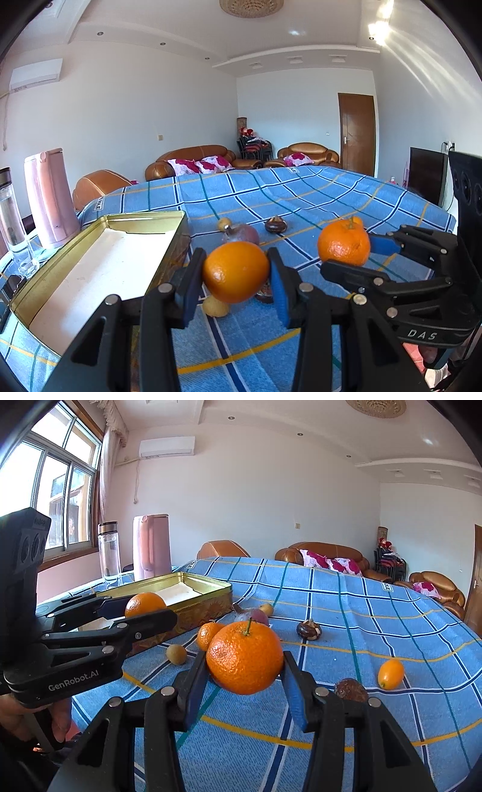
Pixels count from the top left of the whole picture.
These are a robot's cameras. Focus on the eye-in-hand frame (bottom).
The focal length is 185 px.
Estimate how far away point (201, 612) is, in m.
0.30
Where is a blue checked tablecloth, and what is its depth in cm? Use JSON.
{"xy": [376, 593], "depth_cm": 39.6}
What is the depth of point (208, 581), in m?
0.41
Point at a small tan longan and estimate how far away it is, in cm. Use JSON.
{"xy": [177, 653], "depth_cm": 20.4}
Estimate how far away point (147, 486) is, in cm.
190.0
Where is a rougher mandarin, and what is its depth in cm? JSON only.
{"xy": [244, 661], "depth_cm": 9.1}
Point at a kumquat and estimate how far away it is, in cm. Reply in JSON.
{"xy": [390, 674], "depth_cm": 15.1}
